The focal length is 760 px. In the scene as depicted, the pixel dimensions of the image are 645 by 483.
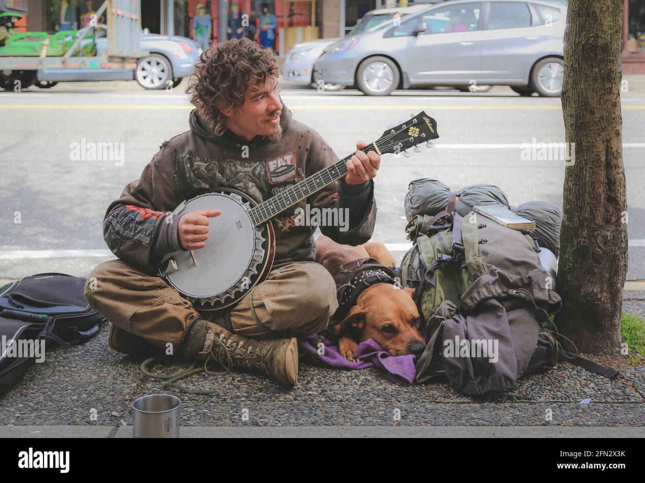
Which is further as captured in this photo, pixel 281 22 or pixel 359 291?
pixel 281 22

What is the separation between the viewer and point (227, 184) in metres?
3.31

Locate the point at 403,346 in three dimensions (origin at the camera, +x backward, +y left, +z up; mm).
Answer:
(-3293, -352, -454)

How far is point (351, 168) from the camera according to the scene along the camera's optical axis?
3006mm

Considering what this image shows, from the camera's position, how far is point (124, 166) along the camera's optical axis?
7.46 m

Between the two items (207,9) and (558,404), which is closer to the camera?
(558,404)

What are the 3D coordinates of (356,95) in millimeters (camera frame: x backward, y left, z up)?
(-11977, -541, 2303)

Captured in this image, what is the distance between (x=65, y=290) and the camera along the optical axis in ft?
12.5

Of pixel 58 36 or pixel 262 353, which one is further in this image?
pixel 58 36

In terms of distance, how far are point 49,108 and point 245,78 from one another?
7.94 meters

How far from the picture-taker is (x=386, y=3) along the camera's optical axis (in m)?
19.5

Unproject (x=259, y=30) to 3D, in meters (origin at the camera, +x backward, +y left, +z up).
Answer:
(-19.61, 1.62, 5.45)

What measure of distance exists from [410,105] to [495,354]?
26.5ft

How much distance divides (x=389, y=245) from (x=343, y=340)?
6.61 feet

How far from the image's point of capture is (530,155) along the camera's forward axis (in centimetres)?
783

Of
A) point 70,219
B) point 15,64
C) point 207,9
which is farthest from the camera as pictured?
point 207,9

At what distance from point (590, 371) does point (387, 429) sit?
1038 millimetres

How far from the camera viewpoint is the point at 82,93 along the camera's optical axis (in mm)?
12504

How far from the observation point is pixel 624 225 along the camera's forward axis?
3240 mm

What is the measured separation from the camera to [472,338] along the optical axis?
2.98m

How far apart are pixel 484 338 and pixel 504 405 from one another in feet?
0.87

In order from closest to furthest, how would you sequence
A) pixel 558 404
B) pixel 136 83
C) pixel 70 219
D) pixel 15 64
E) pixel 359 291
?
pixel 558 404
pixel 359 291
pixel 70 219
pixel 15 64
pixel 136 83

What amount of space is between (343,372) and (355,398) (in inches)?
10.8
